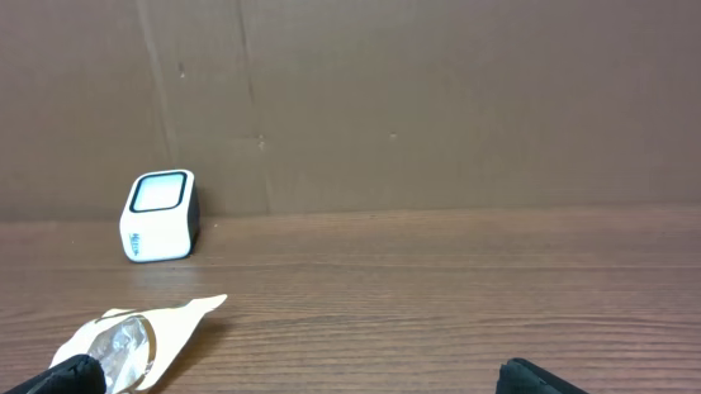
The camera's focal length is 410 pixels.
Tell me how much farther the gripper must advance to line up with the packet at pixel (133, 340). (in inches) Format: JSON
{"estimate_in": 7.7}

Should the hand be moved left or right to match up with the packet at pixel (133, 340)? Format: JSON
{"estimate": "left"}

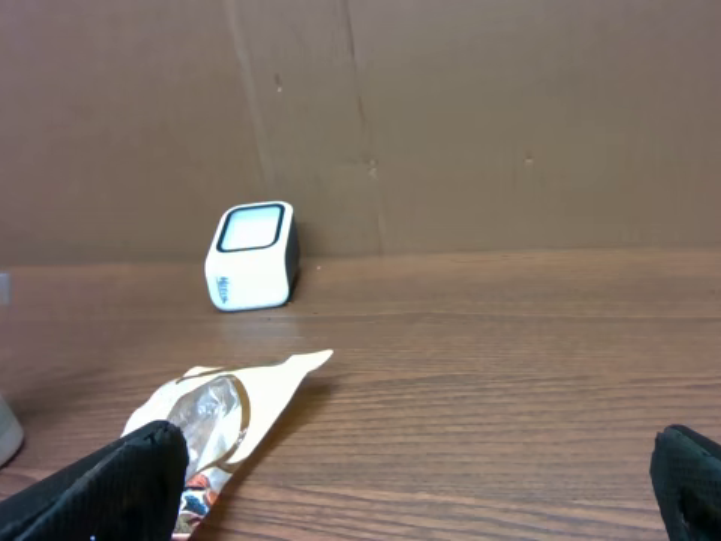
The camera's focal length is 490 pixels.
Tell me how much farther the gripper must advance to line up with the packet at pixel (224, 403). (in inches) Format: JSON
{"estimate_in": 7.7}

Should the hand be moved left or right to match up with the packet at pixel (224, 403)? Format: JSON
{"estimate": "left"}

